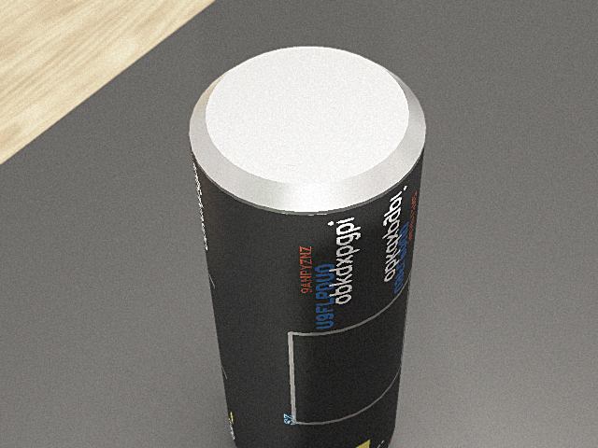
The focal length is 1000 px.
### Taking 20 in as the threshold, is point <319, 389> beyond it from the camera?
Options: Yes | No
No

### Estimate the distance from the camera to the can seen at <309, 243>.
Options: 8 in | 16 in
8 in

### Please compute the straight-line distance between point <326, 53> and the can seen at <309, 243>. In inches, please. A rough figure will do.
2 in

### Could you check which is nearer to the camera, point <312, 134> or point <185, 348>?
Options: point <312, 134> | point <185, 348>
point <312, 134>

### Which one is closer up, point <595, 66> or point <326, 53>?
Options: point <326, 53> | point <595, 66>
point <326, 53>

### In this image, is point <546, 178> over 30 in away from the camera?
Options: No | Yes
No

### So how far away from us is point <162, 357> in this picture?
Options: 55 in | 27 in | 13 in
13 in

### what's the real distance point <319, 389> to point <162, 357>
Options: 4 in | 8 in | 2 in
4 in

